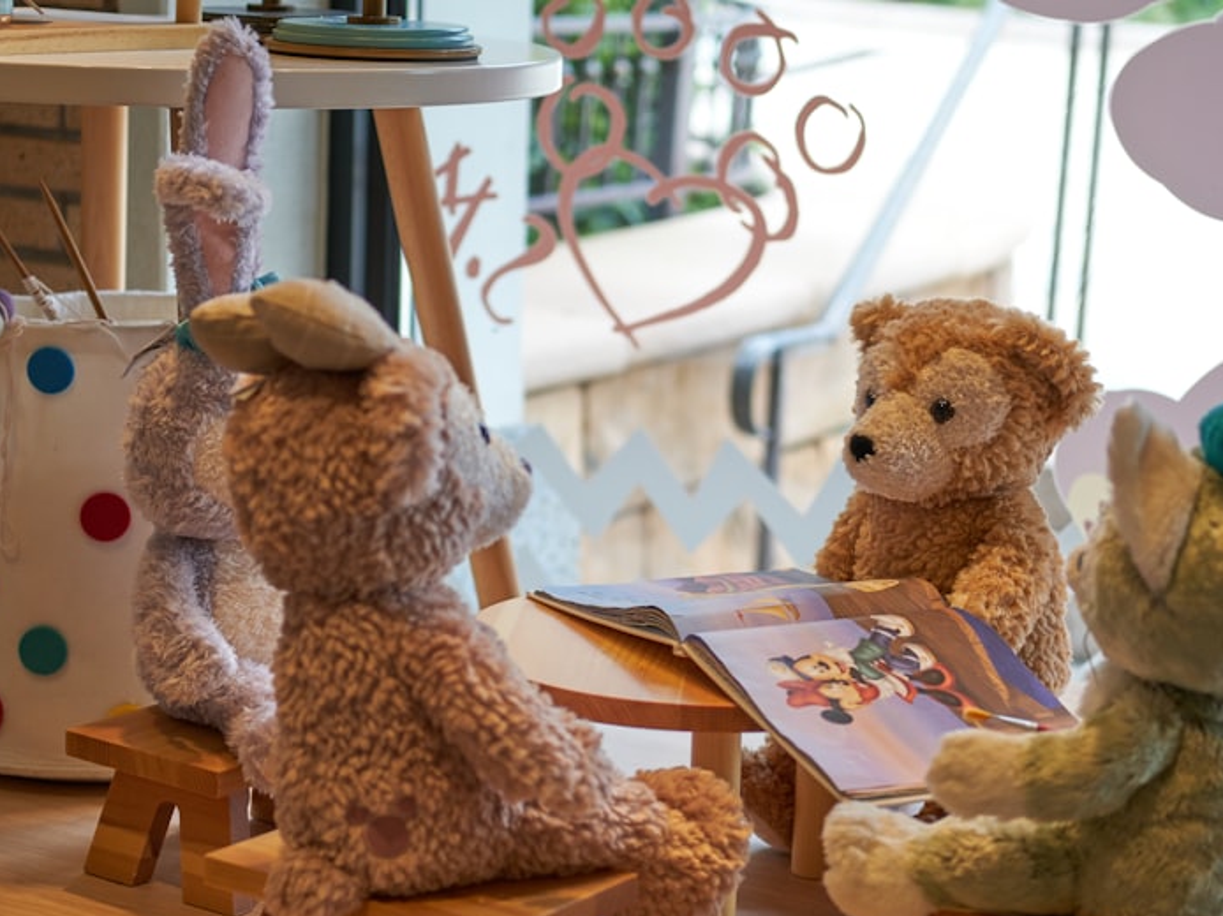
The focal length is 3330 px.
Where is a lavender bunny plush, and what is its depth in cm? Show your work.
Location: (189, 416)
Endpoints: (210, 25), (247, 781)
Apparent size = √((247 − 210)² + (781 − 25)²) = 757 px
Physical size ≈ 43.1 cm
Depth = focal length × physical size ÷ apparent size = 3330 × 43.1 ÷ 757 = 189.6 cm
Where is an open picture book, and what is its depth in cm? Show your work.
Location: (832, 666)
Endpoints: (531, 592), (1070, 724)
Apparent size = √((1070 − 531)² + (724 − 592)²) = 555 px
Physical size ≈ 30.4 cm
Depth = focal length × physical size ÷ apparent size = 3330 × 30.4 ÷ 555 = 182.4 cm
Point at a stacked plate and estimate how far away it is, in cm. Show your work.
Location: (372, 39)
Endpoints: (272, 34), (478, 46)
Apparent size = √((478 − 272)² + (46 − 34)²) = 206 px
Physical size ≈ 12.7 cm
Depth = focal length × physical size ÷ apparent size = 3330 × 12.7 ÷ 206 = 205.3 cm
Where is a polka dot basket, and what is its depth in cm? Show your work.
Location: (25, 527)
Endpoints: (11, 774), (39, 309)
Apparent size = √((39 − 11)² + (774 − 309)²) = 466 px
Physical size ≈ 28.1 cm
Depth = focal length × physical size ÷ apparent size = 3330 × 28.1 ÷ 466 = 200.8 cm
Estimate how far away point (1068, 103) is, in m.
2.333
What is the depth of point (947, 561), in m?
1.960
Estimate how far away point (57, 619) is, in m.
2.011
